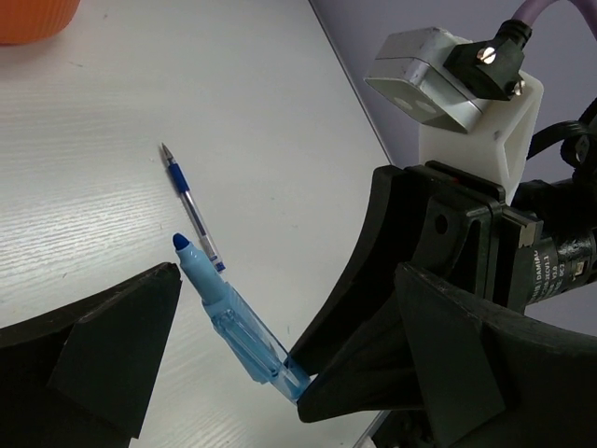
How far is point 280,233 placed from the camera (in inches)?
16.42

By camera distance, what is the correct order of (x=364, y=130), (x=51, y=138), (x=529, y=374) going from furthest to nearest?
(x=364, y=130)
(x=51, y=138)
(x=529, y=374)

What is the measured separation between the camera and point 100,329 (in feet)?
0.304

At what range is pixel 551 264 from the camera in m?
0.163

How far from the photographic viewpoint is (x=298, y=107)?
0.529 metres

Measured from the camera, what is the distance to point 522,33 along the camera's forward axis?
0.128 metres

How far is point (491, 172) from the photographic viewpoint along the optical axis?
0.481 ft

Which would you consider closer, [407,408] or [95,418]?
[95,418]

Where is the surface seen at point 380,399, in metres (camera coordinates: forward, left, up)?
(0.171, -0.037, -0.080)

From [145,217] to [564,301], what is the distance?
0.642 meters

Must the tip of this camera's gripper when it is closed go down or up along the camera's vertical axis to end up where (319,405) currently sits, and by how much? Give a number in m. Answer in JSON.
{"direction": "down", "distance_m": 0.064}

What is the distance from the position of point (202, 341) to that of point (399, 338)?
206 millimetres

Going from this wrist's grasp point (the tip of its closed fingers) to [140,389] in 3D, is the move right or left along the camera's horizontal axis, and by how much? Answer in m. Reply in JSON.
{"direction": "left", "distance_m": 0.045}

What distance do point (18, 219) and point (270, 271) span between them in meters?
0.221

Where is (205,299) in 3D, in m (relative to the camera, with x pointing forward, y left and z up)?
(0.143, 0.037, -0.027)

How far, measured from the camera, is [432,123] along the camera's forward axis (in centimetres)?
16.4

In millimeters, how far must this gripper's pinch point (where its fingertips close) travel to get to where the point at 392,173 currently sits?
70

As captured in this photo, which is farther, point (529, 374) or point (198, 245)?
point (198, 245)

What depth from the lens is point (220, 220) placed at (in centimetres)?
36.9

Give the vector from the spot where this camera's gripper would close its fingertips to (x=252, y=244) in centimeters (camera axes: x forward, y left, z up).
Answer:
(23.7, 4.6, 0.1)

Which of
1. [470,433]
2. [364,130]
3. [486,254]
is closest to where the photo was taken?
[470,433]

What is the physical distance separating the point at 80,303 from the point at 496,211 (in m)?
0.140

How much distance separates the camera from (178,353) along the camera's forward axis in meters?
0.296

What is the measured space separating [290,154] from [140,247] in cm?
24.0

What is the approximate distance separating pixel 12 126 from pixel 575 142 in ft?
1.193

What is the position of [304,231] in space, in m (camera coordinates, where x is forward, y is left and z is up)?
(0.446, -0.004, -0.002)

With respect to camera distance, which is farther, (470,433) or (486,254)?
(486,254)
